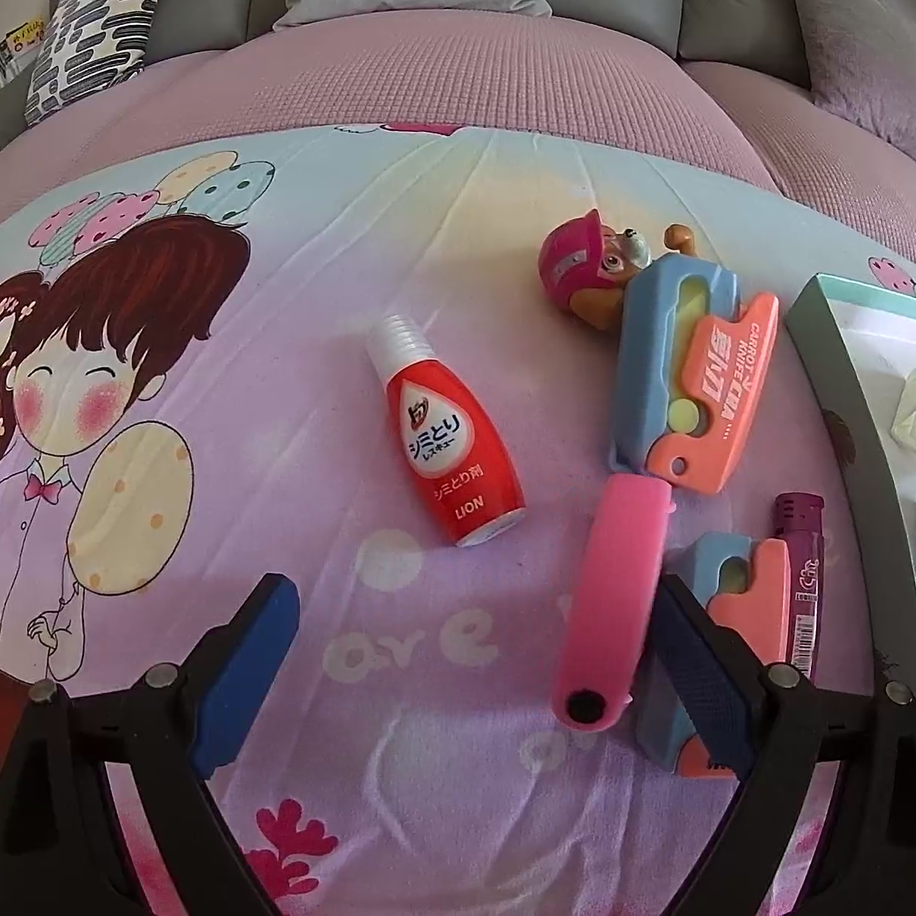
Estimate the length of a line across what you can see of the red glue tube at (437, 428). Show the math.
Real span ~ 2.5 cm
Endpoints: (400, 446), (482, 408)
Apparent span = sqrt((482 - 400)**2 + (446 - 408)**2) = 90 px
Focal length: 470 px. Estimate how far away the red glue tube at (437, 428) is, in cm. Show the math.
Distance = focal length * real span / apparent span = 470 * 2.5 / 90 = 13.1 cm
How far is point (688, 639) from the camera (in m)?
0.084
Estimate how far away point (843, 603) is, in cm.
11.8
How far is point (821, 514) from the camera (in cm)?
12.6
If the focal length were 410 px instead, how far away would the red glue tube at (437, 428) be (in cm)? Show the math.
Distance = focal length * real span / apparent span = 410 * 2.5 / 90 = 11.4 cm
